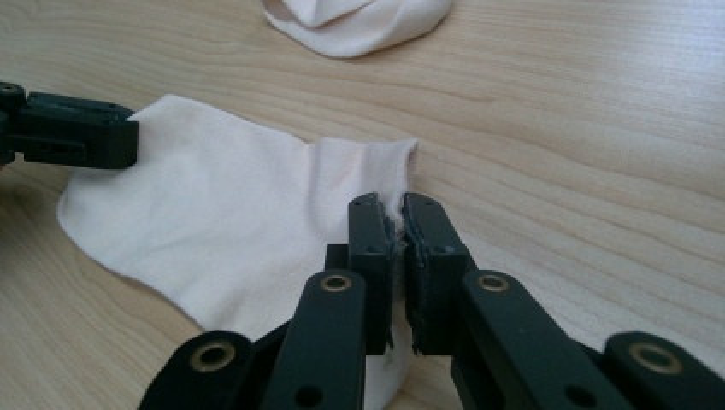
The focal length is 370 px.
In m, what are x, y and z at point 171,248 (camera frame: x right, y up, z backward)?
(-0.071, -0.016, -0.138)

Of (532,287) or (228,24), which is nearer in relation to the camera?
(532,287)

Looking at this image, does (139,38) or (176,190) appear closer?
(176,190)

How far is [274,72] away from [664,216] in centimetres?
17.5

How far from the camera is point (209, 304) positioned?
11.1 centimetres

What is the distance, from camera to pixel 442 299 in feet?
0.25

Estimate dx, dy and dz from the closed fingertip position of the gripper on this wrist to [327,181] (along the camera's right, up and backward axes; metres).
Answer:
(-0.022, 0.015, -0.030)

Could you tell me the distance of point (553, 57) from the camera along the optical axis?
15.4 centimetres

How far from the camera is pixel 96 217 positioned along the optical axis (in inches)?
6.49

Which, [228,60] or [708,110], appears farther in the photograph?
[228,60]

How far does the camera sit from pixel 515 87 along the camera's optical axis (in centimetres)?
15.1

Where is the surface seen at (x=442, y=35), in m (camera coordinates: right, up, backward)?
(0.038, 0.081, -0.177)

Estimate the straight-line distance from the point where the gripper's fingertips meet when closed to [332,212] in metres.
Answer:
0.03

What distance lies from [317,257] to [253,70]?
4.97 inches

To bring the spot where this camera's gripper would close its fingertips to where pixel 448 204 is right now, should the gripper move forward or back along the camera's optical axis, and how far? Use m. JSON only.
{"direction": "forward", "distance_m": 0.019}

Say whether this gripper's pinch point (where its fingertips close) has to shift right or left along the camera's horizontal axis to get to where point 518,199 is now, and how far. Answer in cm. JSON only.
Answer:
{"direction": "right", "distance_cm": 4.4}

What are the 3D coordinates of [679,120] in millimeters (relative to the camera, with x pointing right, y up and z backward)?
(109, 29, -127)

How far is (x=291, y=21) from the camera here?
20.5cm

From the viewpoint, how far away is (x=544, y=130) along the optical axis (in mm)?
137

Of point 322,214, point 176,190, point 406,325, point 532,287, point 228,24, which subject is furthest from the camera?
point 228,24

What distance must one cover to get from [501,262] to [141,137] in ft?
0.54

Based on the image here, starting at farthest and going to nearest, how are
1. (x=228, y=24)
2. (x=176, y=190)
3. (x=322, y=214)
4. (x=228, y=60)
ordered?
(x=228, y=24)
(x=228, y=60)
(x=176, y=190)
(x=322, y=214)

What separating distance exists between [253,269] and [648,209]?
0.13 meters

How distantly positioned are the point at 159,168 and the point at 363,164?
0.330ft

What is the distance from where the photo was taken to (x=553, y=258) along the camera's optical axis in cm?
11.3

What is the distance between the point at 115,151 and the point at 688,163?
219mm

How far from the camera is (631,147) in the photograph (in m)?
0.13
